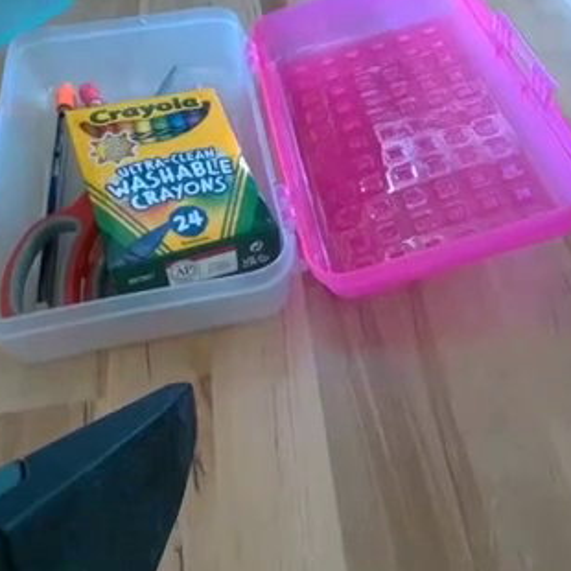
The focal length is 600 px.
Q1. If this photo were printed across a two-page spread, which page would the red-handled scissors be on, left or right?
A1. Left

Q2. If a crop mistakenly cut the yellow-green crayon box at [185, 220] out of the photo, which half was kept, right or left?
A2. Right

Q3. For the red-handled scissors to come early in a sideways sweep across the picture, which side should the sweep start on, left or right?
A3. Left

